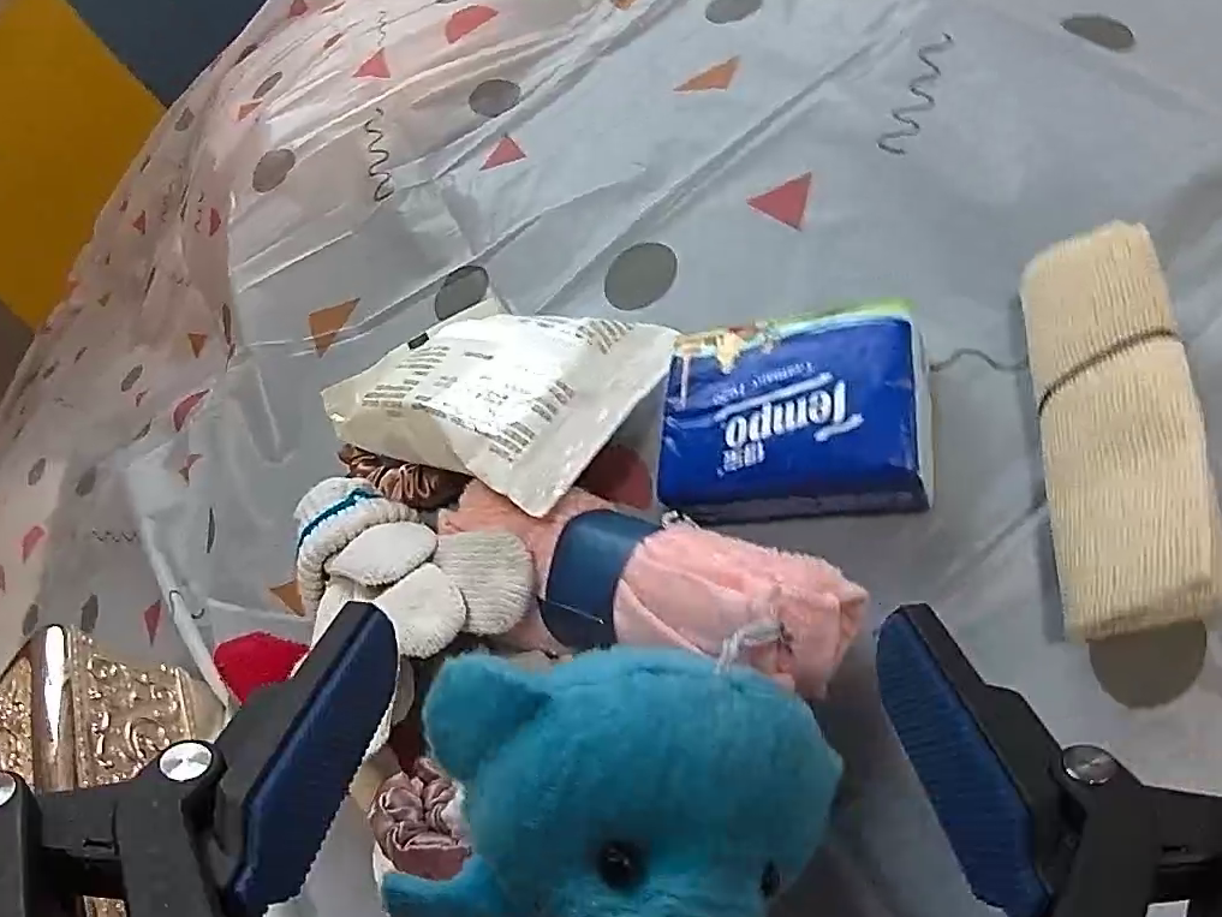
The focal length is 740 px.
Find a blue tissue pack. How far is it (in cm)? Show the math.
Location: (793, 417)
Edges: (784, 325), (797, 518)
Apparent size = sqrt((797 - 784)^2 + (518 - 325)^2) = 193 px
Physical size: about 5.3 cm
Distance = focal length * physical size / apparent size = 740 * 5.3 / 193 = 20.3 cm
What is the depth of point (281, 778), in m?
0.071
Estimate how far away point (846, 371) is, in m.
0.186
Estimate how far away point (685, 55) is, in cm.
33.1
